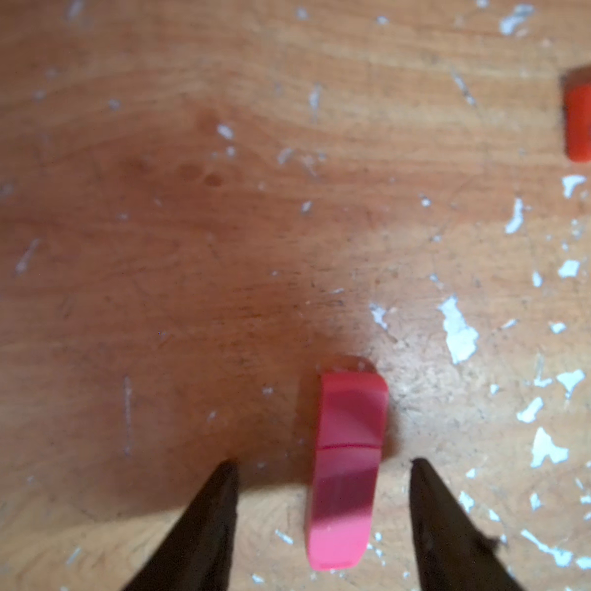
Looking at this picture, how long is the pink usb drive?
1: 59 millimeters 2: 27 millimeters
1
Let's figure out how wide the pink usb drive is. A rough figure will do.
18 millimeters.
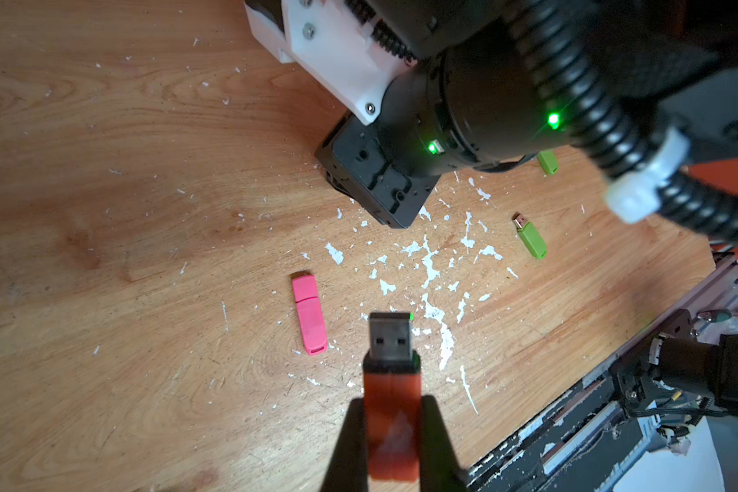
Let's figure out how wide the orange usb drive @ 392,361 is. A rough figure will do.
16 millimeters.
